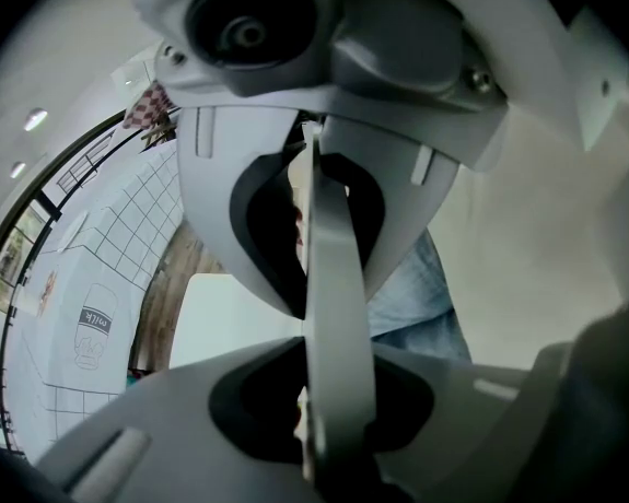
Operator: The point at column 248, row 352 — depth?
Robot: ~0.062m.
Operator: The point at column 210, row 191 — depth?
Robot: ~0.060m.
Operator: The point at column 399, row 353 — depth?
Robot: ~0.061m.
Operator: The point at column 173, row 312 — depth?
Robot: ~0.808m.
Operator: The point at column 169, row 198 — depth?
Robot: ~0.445m.
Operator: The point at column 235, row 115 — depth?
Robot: ~0.042m.
